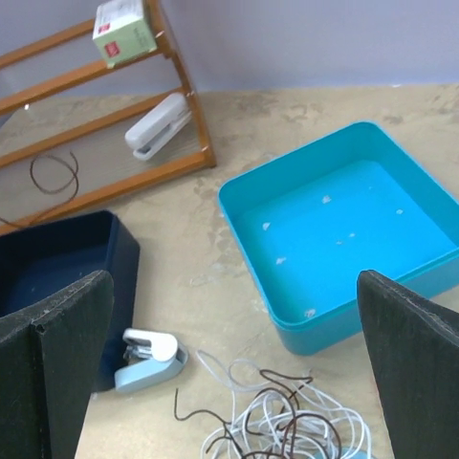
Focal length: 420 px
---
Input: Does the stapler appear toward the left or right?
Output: left
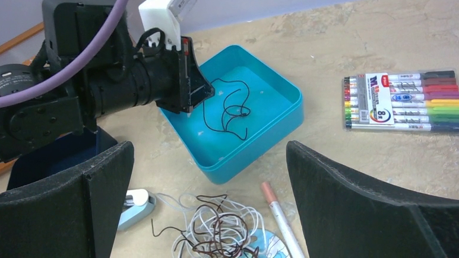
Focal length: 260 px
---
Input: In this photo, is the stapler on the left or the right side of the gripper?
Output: left
